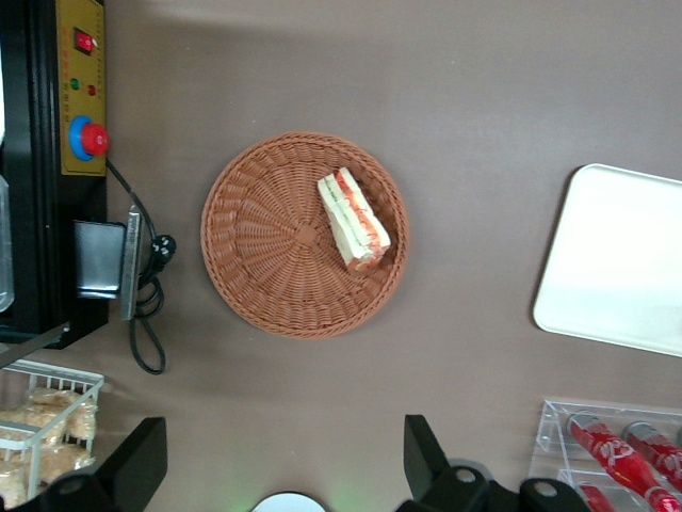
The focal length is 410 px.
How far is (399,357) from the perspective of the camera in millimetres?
664

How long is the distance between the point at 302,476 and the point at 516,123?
0.66 m

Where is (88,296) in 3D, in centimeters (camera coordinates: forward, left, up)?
(57.2, 35.5, -4.8)

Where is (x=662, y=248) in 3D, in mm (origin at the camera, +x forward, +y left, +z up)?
(629, -487, 21)

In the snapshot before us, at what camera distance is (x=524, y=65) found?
590mm

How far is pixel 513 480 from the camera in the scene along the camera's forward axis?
69.7 centimetres

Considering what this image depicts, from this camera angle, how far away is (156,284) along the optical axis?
639 millimetres

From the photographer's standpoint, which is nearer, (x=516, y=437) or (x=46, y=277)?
(x=46, y=277)

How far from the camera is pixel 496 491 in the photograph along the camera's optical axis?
101 mm

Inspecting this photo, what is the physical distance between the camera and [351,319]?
0.60m

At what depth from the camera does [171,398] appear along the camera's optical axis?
0.68 meters

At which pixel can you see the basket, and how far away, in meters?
[268, 229], 0.613 meters

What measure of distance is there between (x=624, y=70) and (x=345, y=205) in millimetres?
450

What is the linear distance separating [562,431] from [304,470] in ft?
1.43

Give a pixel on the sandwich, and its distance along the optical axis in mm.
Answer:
(353, 220), 524 mm

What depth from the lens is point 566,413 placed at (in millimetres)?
676

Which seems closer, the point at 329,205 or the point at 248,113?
the point at 329,205

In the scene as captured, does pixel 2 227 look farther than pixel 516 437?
No

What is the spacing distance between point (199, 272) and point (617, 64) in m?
0.69
